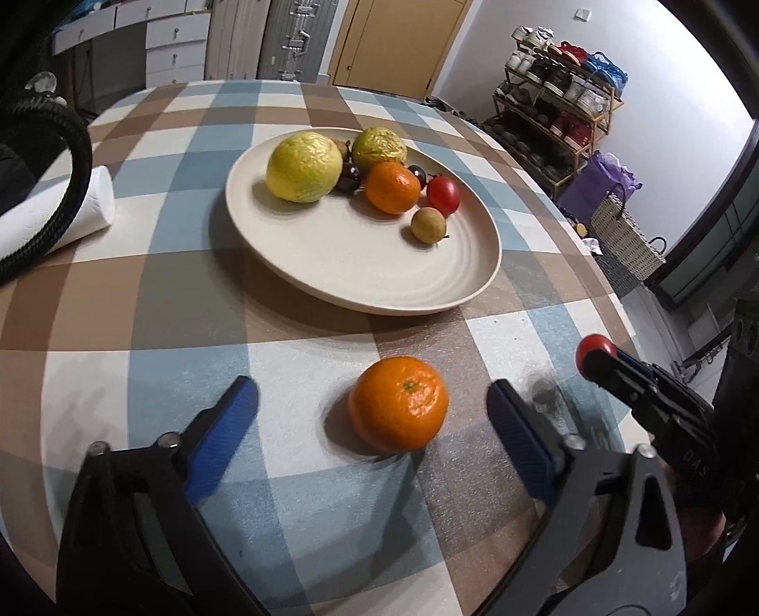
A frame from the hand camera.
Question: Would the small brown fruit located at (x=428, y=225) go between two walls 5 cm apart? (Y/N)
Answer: Y.

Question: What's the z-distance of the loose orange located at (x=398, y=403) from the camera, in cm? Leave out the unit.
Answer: 10.3

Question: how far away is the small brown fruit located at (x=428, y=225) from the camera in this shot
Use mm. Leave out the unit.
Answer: 194

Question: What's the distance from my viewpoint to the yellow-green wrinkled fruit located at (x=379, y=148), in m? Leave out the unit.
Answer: 0.207

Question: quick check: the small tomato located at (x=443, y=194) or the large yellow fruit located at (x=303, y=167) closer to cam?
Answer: large yellow fruit

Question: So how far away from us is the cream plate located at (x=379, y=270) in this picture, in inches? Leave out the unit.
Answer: 7.2

